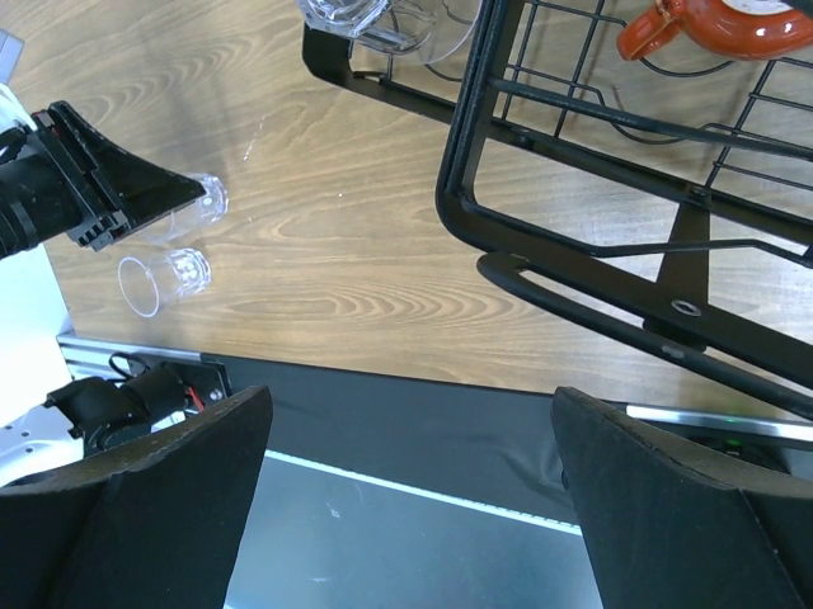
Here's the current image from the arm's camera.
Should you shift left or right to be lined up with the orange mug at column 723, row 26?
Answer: Right
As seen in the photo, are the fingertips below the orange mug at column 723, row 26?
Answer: Yes
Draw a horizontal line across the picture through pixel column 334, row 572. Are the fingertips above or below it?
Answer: Above
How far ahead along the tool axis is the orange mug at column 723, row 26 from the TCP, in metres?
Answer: 0.135 metres
